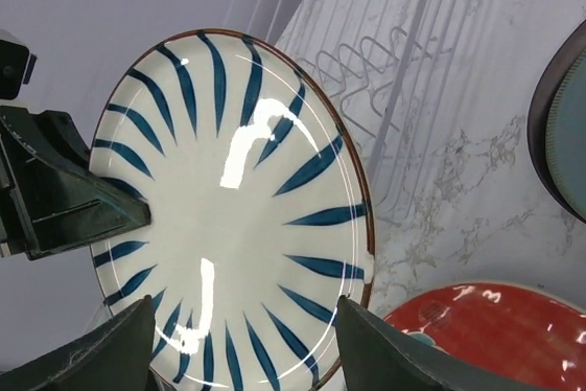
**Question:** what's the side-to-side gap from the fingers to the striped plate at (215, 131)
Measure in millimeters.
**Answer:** 15 millimeters to the left

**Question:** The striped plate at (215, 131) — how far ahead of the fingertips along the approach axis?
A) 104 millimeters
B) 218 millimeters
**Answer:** A)

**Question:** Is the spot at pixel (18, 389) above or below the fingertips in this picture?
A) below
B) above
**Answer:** A)

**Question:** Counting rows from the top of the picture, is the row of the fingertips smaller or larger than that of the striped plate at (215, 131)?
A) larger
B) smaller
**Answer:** A)

